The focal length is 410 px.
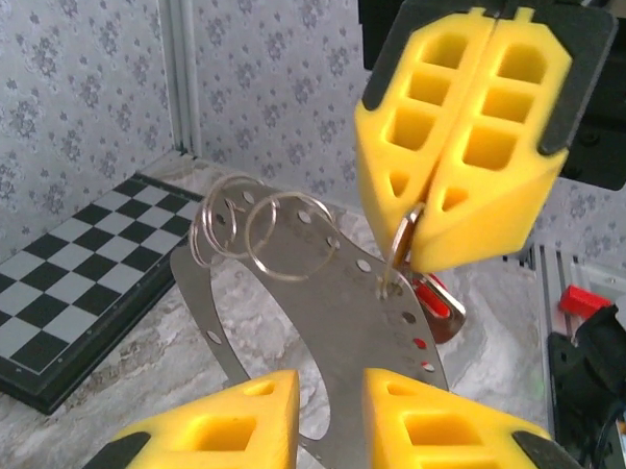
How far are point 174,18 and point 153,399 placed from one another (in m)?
0.63

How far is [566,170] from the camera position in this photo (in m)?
0.14

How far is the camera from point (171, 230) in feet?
1.95

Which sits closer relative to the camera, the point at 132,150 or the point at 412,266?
the point at 412,266

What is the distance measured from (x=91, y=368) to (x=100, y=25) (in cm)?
49.2

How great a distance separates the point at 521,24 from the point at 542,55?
11 mm

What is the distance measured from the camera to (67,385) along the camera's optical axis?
43.6 centimetres

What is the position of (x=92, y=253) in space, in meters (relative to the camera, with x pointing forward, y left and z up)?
(0.546, 0.293, -0.026)

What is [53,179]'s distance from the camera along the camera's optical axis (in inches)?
24.40

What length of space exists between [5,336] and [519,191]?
1.729 ft

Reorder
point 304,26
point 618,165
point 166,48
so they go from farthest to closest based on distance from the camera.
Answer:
point 166,48
point 304,26
point 618,165

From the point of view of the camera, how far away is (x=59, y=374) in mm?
418

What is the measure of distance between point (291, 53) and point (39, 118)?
15.71 inches

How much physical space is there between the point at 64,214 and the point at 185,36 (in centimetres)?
37.8

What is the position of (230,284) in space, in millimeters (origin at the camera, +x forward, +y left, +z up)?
(585, 117, -71)

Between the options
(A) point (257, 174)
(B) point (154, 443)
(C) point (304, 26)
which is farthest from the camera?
(A) point (257, 174)

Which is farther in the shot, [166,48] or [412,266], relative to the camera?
[166,48]

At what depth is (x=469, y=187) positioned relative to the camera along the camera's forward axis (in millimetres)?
92

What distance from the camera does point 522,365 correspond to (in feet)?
1.75

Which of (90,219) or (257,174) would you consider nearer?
(90,219)

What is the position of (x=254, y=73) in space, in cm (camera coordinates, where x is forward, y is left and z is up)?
(75.7, 10.7, 29.6)

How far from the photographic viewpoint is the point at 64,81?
1.921 ft

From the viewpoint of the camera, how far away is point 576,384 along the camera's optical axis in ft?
1.54
